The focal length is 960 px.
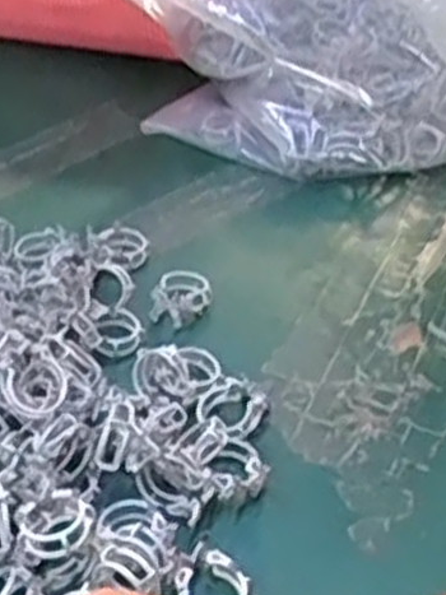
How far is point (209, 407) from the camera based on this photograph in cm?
40.8

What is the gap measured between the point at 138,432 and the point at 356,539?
0.301 ft

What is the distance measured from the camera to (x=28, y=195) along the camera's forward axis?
53.4 cm

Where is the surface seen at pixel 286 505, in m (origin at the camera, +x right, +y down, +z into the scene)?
(0.025, 0.081, 0.378)

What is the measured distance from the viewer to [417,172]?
0.542 meters

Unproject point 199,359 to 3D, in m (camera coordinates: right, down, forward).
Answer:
(-0.011, 0.028, 0.428)

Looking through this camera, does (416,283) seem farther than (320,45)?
No

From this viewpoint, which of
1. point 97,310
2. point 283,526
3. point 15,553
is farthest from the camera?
point 97,310

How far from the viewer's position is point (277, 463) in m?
0.391

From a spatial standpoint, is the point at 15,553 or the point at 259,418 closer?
the point at 15,553

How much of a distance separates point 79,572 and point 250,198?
0.819 ft

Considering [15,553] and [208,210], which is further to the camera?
[208,210]

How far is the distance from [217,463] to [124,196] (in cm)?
19.6

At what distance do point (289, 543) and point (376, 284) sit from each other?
0.504 ft

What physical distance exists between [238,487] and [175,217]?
0.193 metres

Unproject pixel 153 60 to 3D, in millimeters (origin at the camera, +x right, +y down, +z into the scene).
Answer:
(-46, -156, 627)

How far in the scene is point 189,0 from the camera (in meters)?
0.511

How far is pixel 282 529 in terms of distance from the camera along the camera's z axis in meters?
0.371

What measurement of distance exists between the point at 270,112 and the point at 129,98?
115 mm

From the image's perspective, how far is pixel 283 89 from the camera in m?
0.533

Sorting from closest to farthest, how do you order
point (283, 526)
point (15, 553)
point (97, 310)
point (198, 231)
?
point (15, 553), point (283, 526), point (97, 310), point (198, 231)

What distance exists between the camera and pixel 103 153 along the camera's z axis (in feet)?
1.867

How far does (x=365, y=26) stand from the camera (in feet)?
1.817
